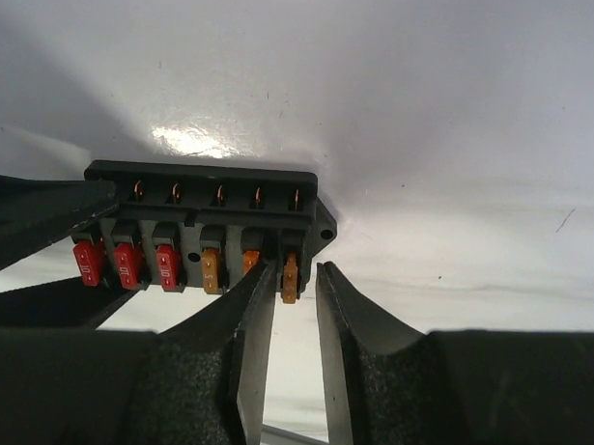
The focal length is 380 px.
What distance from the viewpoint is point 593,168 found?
148 millimetres

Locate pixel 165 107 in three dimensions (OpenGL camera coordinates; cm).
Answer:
(-4.9, 4.3, -14.1)

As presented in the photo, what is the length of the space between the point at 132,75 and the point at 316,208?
3.27 inches

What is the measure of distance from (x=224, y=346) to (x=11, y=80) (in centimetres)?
13.8

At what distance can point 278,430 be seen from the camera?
30.3 centimetres

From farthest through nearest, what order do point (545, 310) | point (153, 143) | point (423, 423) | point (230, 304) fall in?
point (545, 310), point (153, 143), point (230, 304), point (423, 423)

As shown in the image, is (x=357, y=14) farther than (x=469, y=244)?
No

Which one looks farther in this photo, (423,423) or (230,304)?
(230,304)

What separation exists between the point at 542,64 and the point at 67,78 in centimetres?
16.5

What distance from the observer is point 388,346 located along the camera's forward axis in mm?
68

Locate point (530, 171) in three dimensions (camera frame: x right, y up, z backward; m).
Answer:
(0.093, 0.020, -0.149)

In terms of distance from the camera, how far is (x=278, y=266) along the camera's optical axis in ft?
0.509

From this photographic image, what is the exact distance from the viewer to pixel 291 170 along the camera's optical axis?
15.4 centimetres

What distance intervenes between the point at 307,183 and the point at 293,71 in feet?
0.139

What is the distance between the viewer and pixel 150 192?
0.503ft

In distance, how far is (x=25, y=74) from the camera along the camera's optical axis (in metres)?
0.136

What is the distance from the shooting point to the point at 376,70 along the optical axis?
0.424 ft

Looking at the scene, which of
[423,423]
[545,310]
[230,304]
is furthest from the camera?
[545,310]

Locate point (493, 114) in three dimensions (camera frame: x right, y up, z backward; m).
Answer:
(0.071, 0.039, -0.136)

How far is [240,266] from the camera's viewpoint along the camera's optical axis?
0.156m

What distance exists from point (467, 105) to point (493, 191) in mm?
41

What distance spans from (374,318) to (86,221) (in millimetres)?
102

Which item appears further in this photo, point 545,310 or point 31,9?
point 545,310
